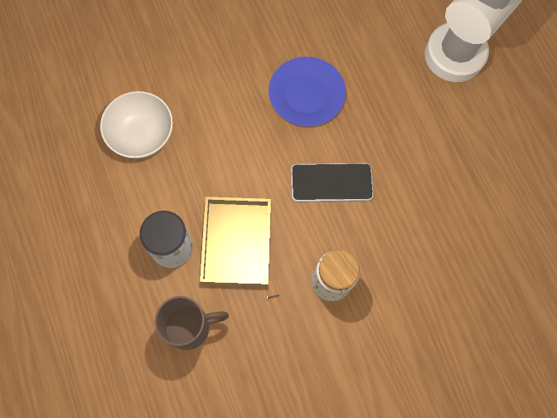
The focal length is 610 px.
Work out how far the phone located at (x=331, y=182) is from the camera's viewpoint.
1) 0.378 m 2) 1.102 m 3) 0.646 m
2)
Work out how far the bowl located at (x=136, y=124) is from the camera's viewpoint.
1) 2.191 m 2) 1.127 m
2)
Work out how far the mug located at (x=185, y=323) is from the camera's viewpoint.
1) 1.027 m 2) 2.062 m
1)
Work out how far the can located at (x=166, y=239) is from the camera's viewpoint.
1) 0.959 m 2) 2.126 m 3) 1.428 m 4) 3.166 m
1)
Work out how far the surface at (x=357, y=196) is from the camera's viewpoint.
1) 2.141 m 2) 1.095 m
2)
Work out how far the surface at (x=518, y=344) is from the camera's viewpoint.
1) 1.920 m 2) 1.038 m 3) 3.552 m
2)
